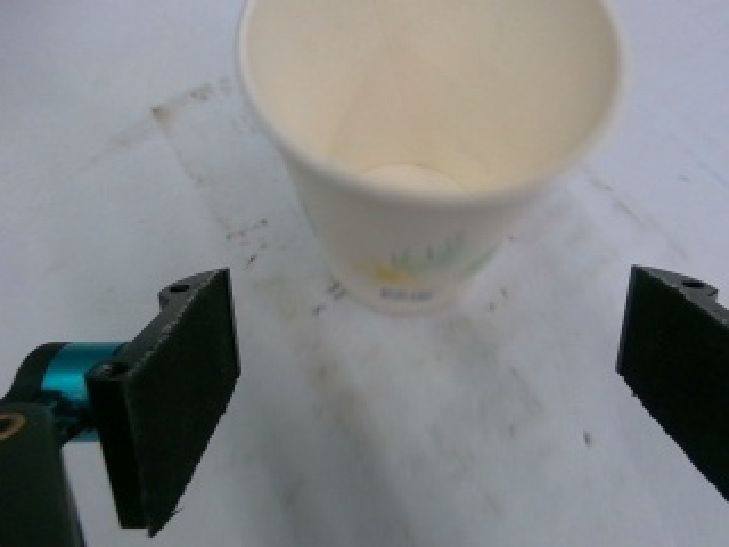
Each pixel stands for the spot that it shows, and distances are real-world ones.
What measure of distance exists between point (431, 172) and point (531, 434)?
9.2 cm

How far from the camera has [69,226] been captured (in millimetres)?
164

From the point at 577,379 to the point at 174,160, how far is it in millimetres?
151

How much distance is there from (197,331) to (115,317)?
8.3cm

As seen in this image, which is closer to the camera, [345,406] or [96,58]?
[345,406]

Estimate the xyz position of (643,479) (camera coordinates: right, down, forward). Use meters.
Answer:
(0.077, 0.057, 0.134)

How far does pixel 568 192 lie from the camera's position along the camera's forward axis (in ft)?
0.564

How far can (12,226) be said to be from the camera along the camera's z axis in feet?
0.539

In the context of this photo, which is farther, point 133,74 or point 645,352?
point 133,74

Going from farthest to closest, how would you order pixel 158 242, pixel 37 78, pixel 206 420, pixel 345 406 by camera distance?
pixel 37 78
pixel 158 242
pixel 345 406
pixel 206 420

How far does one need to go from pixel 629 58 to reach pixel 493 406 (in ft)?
0.517

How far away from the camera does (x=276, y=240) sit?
16.3cm

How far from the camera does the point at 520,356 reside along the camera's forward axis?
0.484 ft

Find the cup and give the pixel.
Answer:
[413, 226]

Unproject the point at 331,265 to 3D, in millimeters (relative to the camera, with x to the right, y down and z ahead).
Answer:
(-10, -2, 153)

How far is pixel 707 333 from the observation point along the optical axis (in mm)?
77

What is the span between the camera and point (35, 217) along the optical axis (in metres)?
0.166

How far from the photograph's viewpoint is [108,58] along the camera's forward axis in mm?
195
